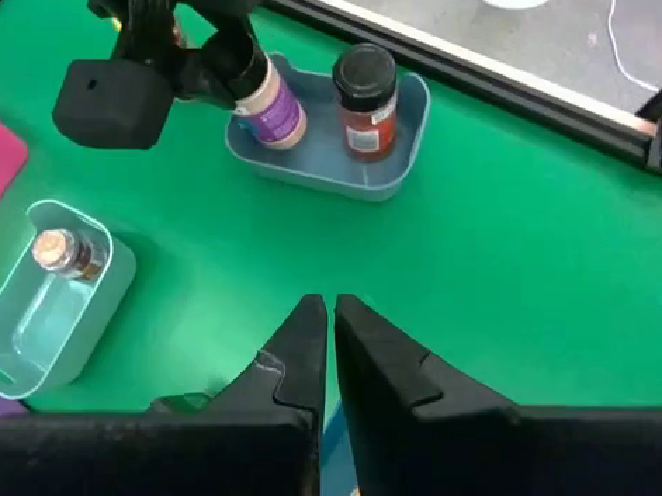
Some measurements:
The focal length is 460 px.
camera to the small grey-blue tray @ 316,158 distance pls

The depth is 42.0 cm.

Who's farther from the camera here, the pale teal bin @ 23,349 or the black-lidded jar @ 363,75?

That would be the pale teal bin.

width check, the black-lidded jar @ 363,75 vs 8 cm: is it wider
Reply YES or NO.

NO

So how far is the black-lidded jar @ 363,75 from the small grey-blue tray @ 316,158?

I'd say 11.5 cm.

